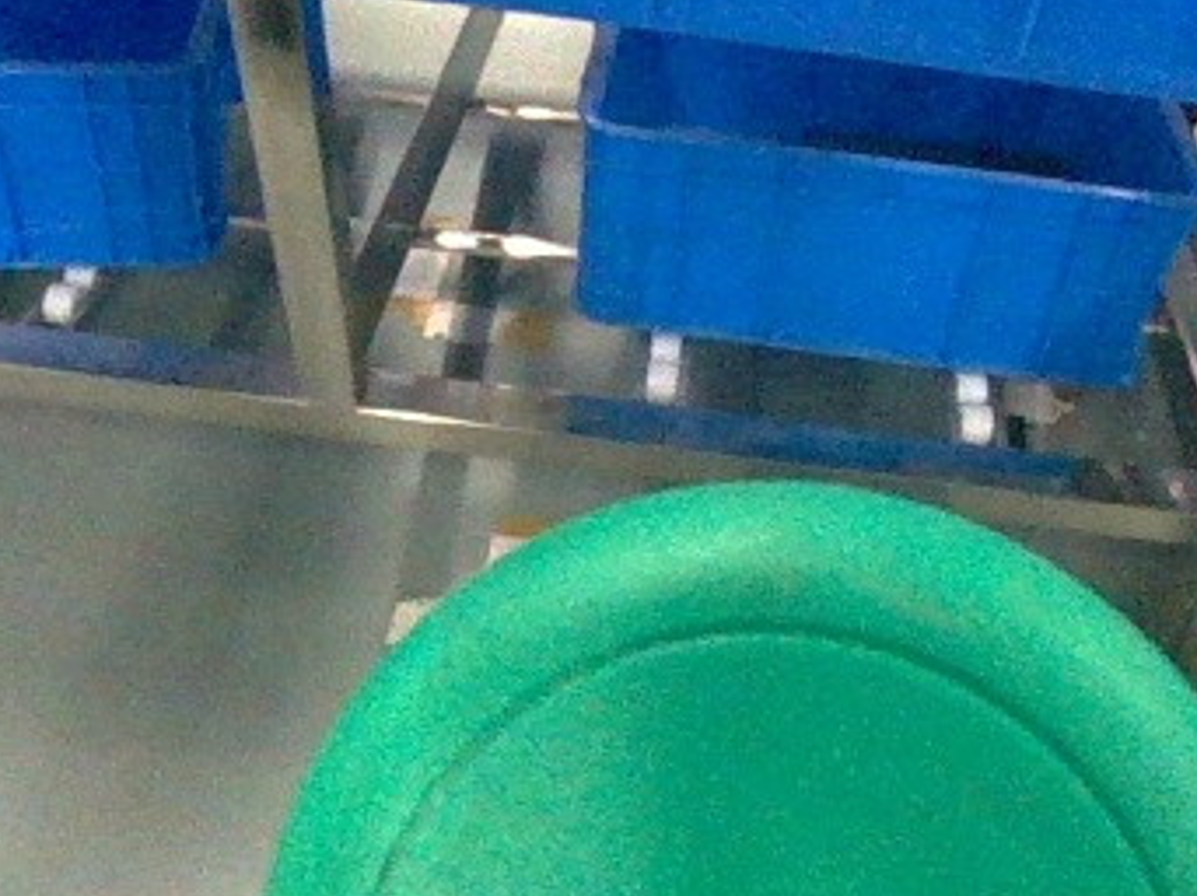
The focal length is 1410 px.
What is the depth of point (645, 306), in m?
1.023
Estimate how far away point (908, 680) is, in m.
0.064
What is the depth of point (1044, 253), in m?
0.971
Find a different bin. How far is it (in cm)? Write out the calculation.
Location: (820, 204)
Edges: (586, 172), (1176, 249)
Size in pixels = √((1176 - 586)² + (249 - 172)²) = 595 px
Actual size ≈ 40.7 cm
Distance = focal length × actual size / size in pixels = 1410 × 40.7 / 595 = 96.4 cm
